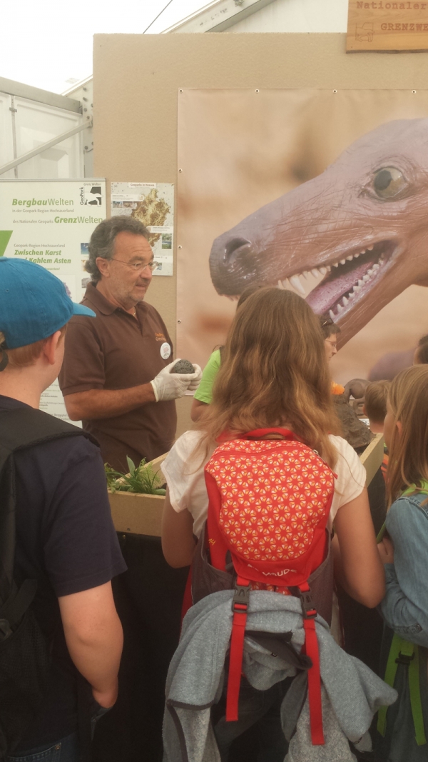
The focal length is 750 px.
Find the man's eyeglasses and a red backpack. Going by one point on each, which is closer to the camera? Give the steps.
Man's eyeglasses: at (138, 265), depth ≈ 254.8 cm
Red backpack: at (267, 540), depth ≈ 132.3 cm
Compare the depths: 132.3 < 254.8
Closer: red backpack
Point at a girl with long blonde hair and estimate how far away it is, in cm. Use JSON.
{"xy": [285, 400], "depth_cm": 147.5}
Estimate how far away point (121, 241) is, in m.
2.554
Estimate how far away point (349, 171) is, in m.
3.068
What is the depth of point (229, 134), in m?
3.106
